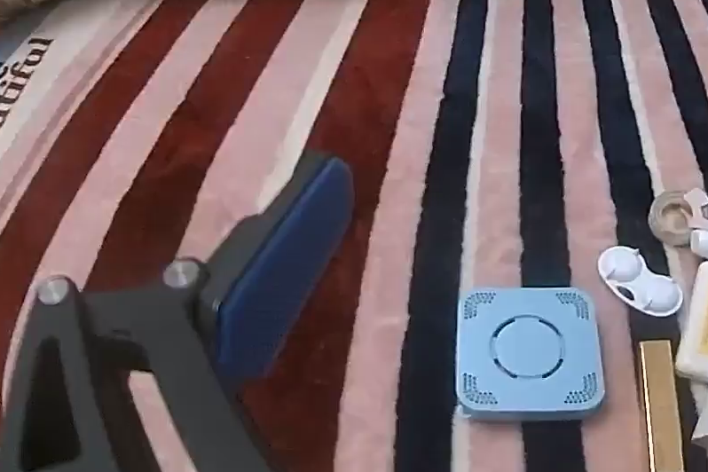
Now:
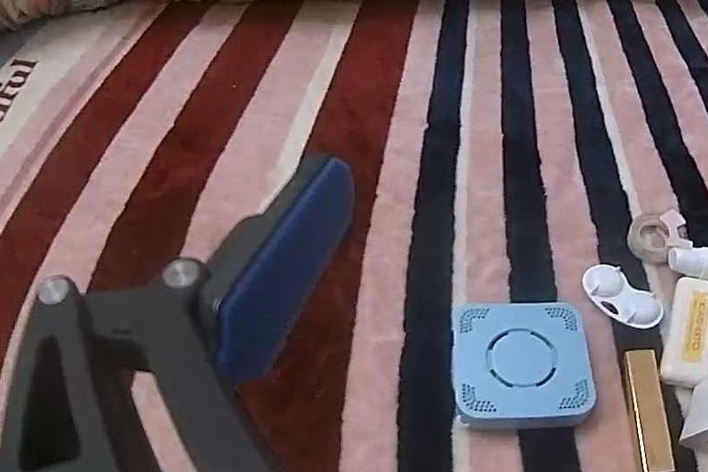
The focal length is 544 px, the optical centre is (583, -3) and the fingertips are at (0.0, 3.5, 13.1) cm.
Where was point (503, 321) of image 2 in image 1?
[511, 307]
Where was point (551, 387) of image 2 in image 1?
[557, 379]
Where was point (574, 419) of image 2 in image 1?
[581, 413]
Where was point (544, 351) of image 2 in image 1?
[552, 340]
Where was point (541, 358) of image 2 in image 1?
[549, 348]
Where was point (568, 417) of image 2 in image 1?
[574, 411]
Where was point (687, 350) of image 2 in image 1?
[705, 341]
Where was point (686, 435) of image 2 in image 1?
[698, 434]
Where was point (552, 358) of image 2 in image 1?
[560, 348]
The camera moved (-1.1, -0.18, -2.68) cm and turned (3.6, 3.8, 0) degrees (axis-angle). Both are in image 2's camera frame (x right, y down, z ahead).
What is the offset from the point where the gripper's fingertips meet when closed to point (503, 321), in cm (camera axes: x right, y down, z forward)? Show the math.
Match in image 1: (511, 307)
Lens distortion: too large to triangulate
Depth by eye ≈ 28.6 cm
Right of the camera ≈ -4.8 cm
Down from the camera ≈ 19.7 cm
Offset = (right, down, depth) − fingertips = (-4.8, 19.7, 28.6) − (0.0, 3.5, 13.1) = (-4.8, 16.2, 15.5) cm
Between the fingers? no
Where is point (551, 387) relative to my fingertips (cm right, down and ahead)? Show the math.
Match in image 1: (557, 379)
Lens distortion: too large to triangulate
Depth by eye ≈ 25.1 cm
Right of the camera ≈ -1.8 cm
Down from the camera ≈ 22.2 cm
Offset = (right, down, depth) − fingertips = (-1.8, 22.2, 25.1) − (0.0, 3.5, 13.1) = (-1.8, 18.7, 12.0) cm
Between the fingers? no
